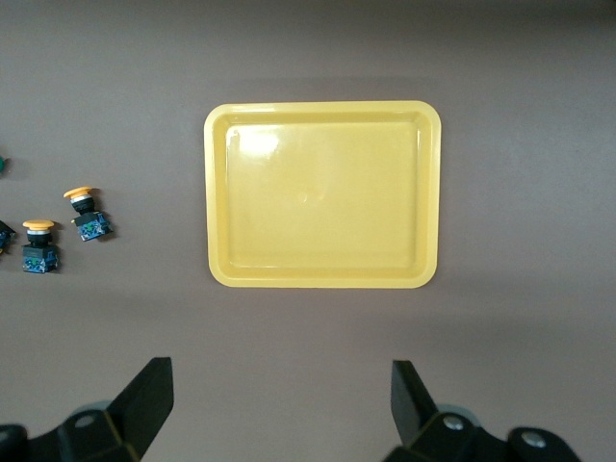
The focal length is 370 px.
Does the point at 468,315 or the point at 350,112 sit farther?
the point at 468,315

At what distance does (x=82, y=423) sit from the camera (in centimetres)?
10.3

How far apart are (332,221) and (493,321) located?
0.289 meters

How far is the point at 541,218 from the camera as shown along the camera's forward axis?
54.3 centimetres

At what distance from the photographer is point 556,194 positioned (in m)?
0.539

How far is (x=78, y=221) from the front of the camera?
21.77 inches

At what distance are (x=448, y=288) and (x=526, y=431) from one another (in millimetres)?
487

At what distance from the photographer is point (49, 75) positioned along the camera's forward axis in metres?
0.564

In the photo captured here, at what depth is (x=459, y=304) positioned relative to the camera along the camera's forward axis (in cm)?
56.4

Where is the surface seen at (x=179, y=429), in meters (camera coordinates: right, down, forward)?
(-0.219, 0.330, 0.617)

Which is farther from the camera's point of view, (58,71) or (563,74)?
(58,71)

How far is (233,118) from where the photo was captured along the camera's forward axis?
1.781 ft

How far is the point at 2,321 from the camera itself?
61.4 centimetres

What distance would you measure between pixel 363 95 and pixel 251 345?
418 mm

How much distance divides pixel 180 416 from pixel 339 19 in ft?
2.191

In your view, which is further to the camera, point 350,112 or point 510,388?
point 510,388

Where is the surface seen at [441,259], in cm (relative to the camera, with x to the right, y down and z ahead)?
(19.6, 4.0, 55.9)

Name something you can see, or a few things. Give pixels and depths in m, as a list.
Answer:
- yellow buttons (38, 245): 0.567 m
- yellow tray (322, 192): 0.559 m
